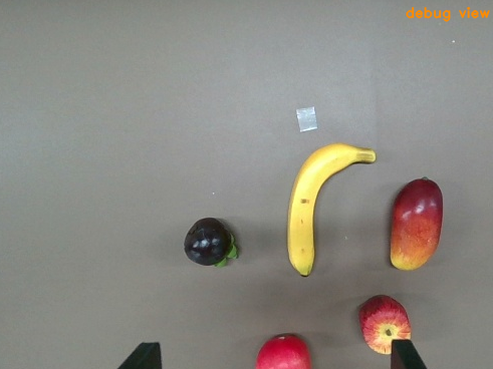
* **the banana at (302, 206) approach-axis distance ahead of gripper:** 33.4 cm.
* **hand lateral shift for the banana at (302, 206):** Right by 0.9 cm.
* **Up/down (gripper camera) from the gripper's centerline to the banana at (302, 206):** Up.
